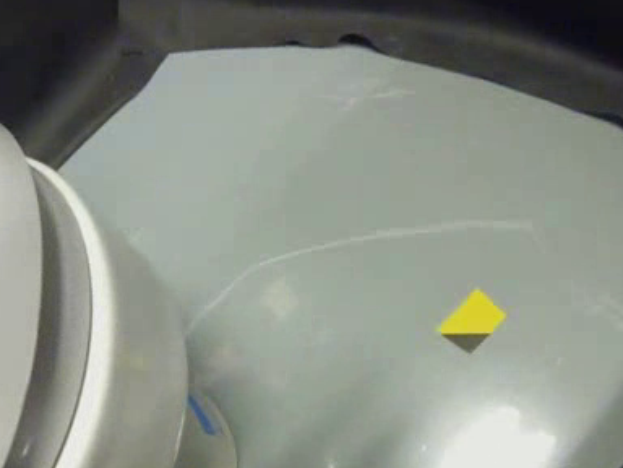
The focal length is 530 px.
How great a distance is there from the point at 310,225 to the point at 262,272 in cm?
7.2

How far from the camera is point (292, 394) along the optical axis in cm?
44.3

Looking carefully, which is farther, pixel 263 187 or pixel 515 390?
pixel 263 187

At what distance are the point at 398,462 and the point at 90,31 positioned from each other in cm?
83.3

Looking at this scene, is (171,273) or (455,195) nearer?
(455,195)

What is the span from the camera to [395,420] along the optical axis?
0.400 metres

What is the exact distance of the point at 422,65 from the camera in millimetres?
595

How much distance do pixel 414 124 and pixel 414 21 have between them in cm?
17.8

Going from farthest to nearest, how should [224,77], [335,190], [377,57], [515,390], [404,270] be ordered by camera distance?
[224,77]
[377,57]
[335,190]
[404,270]
[515,390]

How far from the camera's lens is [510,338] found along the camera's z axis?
15.93 inches

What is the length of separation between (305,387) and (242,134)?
354mm

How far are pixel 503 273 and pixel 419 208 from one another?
108 millimetres

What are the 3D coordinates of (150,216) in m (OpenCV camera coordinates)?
(-0.194, -0.025, 0.625)

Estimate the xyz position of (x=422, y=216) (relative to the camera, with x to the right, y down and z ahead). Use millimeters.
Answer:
(106, -20, 493)

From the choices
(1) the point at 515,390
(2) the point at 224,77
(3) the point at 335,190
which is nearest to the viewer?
(1) the point at 515,390

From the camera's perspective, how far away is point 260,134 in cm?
62.8

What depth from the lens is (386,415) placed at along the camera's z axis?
404 mm

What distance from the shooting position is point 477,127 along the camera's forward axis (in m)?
0.523

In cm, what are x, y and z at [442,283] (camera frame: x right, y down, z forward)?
(11.6, 4.3, 45.2)

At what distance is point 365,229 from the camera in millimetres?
507

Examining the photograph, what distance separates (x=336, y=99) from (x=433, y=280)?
274mm

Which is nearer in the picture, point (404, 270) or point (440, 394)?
point (440, 394)

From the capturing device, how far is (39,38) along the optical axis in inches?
28.24
